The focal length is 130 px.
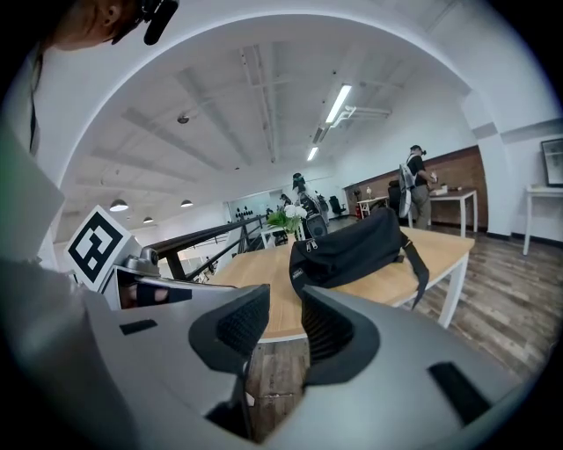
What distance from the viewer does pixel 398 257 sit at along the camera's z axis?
14.63 inches

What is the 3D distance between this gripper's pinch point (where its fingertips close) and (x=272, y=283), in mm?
417

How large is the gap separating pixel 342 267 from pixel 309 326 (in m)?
0.328

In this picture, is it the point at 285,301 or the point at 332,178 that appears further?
the point at 332,178

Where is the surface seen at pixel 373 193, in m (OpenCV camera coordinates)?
(2.833, -0.883, 3.652)

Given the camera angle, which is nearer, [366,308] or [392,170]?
[366,308]

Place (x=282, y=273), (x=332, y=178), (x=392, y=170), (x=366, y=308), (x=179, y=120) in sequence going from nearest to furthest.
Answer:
(x=366, y=308) → (x=282, y=273) → (x=179, y=120) → (x=392, y=170) → (x=332, y=178)

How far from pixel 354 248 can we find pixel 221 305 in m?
0.422

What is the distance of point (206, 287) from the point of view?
0.369ft

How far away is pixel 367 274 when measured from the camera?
363 millimetres

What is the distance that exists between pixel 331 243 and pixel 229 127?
13.310 ft

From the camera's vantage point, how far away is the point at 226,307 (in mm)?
63

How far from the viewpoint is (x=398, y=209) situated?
8.767 ft

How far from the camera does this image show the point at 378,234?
15.65 inches

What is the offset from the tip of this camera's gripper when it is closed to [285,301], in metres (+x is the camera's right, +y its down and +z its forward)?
(0.015, 0.181, 0.252)

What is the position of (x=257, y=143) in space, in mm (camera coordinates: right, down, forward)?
(-882, -2703, 4158)

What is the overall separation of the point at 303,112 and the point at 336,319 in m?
4.089

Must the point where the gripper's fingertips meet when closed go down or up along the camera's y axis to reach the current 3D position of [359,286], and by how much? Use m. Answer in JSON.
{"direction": "down", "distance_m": 0.133}

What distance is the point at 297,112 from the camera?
2898 millimetres

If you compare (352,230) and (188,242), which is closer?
(352,230)

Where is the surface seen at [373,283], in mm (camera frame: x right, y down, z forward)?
(260, 177, 319)

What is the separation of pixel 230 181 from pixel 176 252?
18.064 ft

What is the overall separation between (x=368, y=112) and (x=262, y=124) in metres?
2.597

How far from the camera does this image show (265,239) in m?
2.345

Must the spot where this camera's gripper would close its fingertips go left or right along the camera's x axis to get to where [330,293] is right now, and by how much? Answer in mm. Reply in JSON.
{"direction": "right", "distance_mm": 42}

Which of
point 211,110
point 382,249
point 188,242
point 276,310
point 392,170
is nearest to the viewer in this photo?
point 276,310

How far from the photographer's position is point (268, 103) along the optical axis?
2.294 m
